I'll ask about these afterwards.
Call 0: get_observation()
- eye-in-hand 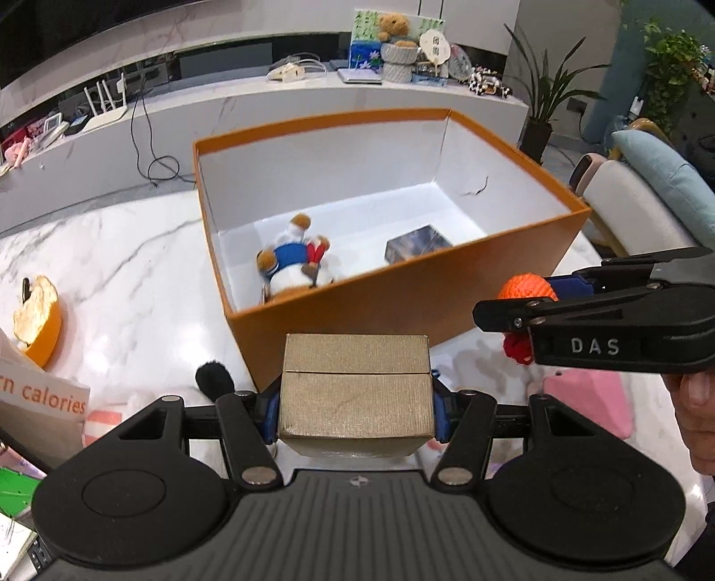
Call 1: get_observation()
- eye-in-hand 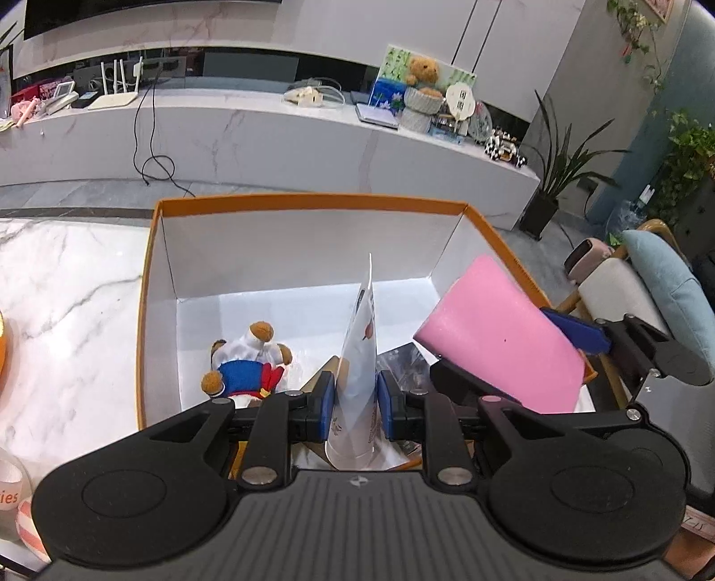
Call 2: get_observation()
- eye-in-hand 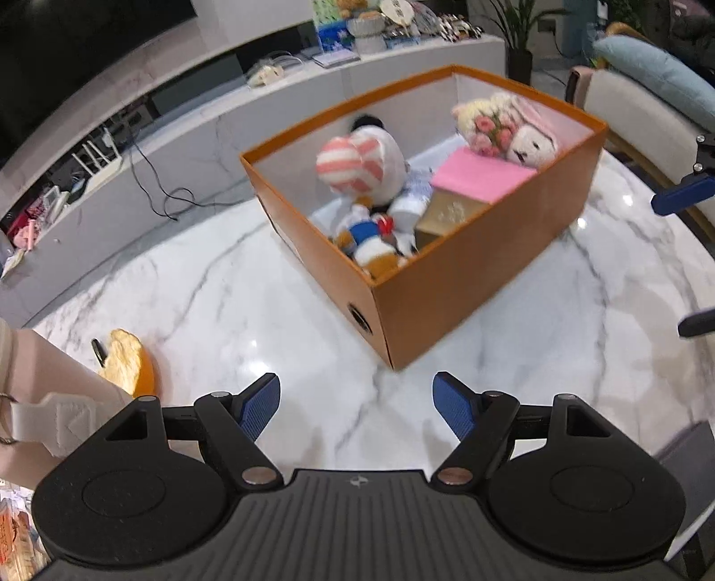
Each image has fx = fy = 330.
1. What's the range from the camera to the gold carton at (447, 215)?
The gold carton at (447, 215) sits about 23.8 centimetres away.
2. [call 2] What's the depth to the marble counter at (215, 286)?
Roughly 30.8 centimetres.
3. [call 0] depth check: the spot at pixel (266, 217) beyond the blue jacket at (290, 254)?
yep
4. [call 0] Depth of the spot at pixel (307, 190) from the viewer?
The depth is 30.8 centimetres.
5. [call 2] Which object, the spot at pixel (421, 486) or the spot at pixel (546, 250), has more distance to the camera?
The spot at pixel (546, 250) is deeper.
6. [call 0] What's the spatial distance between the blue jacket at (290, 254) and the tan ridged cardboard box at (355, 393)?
Best guess: 13.5 centimetres.
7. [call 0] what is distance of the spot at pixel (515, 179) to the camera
Around 26.0 centimetres.
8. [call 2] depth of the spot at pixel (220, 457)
Approximately 6.8 centimetres.
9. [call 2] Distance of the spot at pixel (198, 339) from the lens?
About 27.6 centimetres.
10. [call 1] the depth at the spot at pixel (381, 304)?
About 30.9 centimetres.
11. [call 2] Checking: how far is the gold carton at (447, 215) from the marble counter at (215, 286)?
Best guess: 22.3 centimetres.
